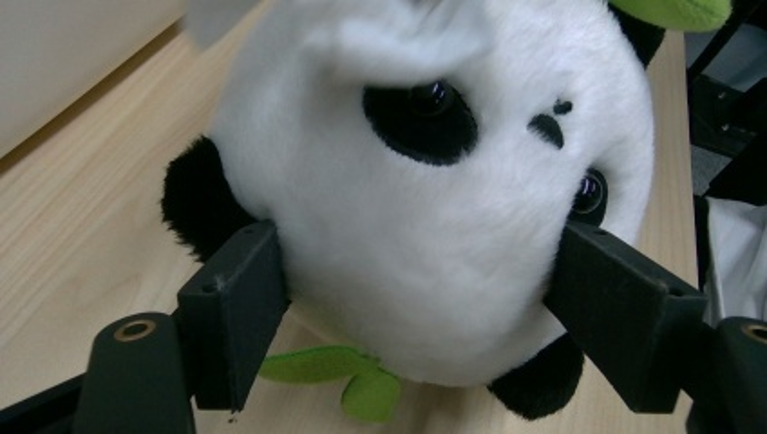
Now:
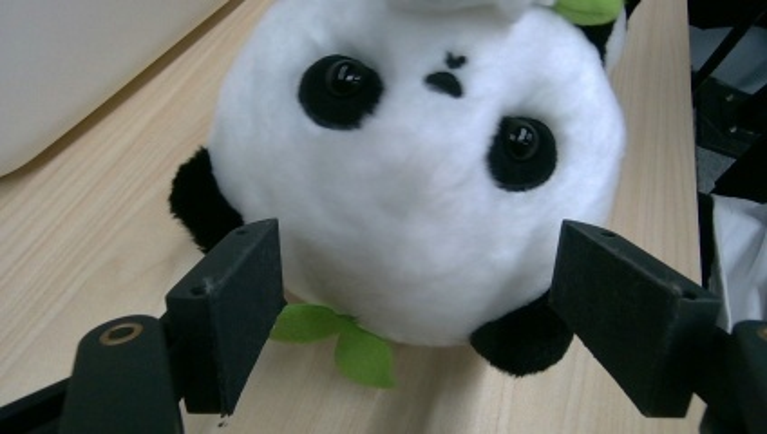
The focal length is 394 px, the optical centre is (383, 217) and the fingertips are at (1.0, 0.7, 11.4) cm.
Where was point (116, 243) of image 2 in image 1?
[77, 260]
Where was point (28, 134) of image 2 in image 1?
out of view
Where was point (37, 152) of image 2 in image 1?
out of view
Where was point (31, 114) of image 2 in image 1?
out of view
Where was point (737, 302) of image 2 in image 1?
[733, 310]
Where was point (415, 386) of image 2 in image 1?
[409, 414]
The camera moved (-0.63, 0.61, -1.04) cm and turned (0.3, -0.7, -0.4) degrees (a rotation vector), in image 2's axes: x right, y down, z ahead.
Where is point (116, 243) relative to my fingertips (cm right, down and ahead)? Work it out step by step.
In image 1: (77, 260)
Lens distortion: small
With the camera's turn undone = (77, 260) rotated by (-0.3, 0.7, 0.4) degrees = (84, 260)
Shift in x = 84 - 116 = -32 px
Pixels from centre = 84 - 383 = -299 px
Depth = (focal length * move right - pixels from centre * move ahead) / shift = (394 * (-0.63) - (-299) * (-1.04)) / (-32) = (-248.22 - 310.96) / (-32) = -559.18 / (-32) = 17.5 cm
Right of the camera = (x - centre x) * depth / focal length = (116 - 383) * 17.5 / 394 = -11.9 cm
Down from the camera = (y - centre y) * depth / focal length = (243 - 217) * 17.5 / 394 = 1.2 cm
Offset = (right, down, depth) - fingertips = (-11.9, 1.2, 17.5) - (1.0, 0.7, 11.4) = (-12.9, 0.5, 6.1) cm
Would closing now pinch that exact spot? no
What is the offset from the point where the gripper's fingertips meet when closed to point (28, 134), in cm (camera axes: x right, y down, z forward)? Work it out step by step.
In image 1: out of view, so can't triangulate
Depth by eye ~ 16.9 cm
Right of the camera ~ -15.4 cm
Down from the camera ~ -3.6 cm
Offset = (right, down, depth) - fingertips = (-15.4, -3.6, 16.9) - (1.0, 0.7, 11.4) = (-16.4, -4.3, 5.5) cm
Would closing now pinch that exact spot? no
